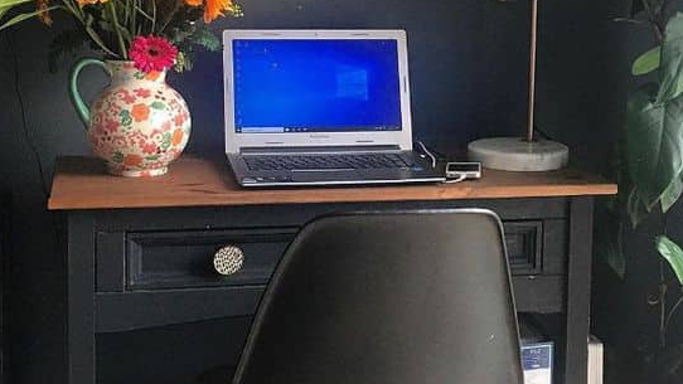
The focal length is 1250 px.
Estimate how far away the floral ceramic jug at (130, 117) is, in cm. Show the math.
Endpoints: (76, 114), (190, 114)
Real size ≈ 19.9 cm
Size in the image = 190 − 76 = 114 px
Distance from the camera = focal length × real size / size in the image = 1250 × 19.9 / 114 = 218.2 cm
